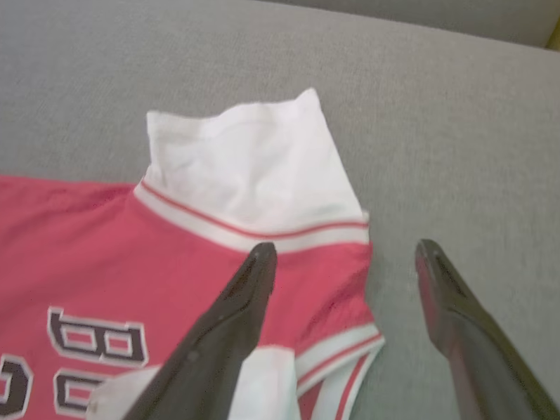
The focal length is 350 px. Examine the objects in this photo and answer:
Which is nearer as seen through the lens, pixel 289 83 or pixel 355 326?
pixel 355 326

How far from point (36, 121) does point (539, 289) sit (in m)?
0.387

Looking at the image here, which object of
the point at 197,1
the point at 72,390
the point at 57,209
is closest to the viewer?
the point at 72,390

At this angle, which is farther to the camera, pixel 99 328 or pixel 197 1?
pixel 197 1

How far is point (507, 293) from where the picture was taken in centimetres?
19.9

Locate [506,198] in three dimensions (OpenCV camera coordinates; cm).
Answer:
(15.7, -0.9, 22.0)

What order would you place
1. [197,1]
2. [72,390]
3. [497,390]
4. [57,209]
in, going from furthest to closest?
[197,1] > [57,209] > [72,390] > [497,390]

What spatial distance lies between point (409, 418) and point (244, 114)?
0.744 ft

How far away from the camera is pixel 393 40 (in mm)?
290

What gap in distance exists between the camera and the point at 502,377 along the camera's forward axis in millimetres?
56

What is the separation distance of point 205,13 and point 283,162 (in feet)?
0.595

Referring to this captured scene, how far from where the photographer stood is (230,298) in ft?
0.284

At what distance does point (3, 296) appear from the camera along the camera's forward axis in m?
0.254

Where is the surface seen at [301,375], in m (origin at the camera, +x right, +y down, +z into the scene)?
(0.012, 0.093, 0.192)

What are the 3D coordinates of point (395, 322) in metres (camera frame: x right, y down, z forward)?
(0.071, 0.070, 0.204)

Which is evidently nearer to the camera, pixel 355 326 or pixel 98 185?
pixel 355 326

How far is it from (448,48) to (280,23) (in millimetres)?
148

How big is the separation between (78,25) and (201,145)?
0.639 ft

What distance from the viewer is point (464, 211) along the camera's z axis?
0.723ft

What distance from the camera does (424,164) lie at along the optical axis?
0.777ft

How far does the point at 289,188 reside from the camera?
0.755ft

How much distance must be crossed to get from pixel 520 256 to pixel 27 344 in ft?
1.063

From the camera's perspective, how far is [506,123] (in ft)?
0.793
